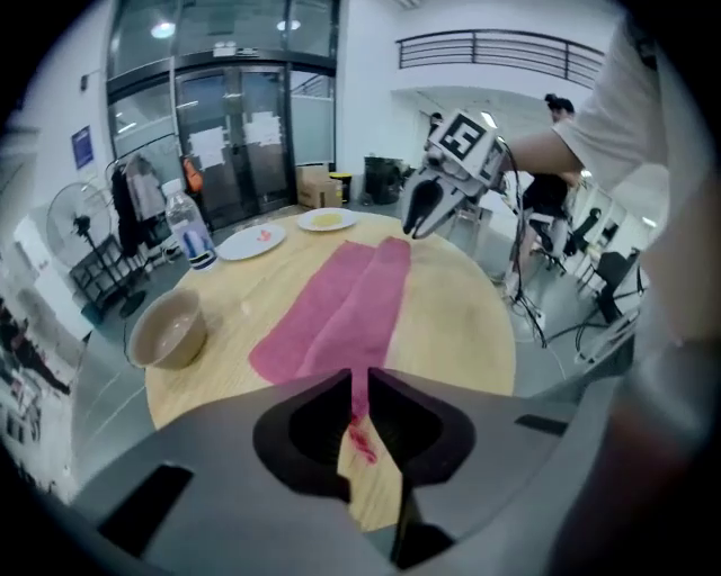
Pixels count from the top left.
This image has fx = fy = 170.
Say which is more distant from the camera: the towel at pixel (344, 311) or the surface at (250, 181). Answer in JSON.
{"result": "surface at (250, 181)"}
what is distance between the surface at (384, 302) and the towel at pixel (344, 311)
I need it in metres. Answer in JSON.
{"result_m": 0.056}
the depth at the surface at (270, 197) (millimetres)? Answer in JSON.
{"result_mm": 2567}
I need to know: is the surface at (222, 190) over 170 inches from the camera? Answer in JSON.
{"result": false}
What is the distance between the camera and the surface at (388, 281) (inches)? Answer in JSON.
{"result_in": 10.0}
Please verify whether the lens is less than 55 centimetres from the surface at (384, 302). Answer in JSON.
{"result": true}
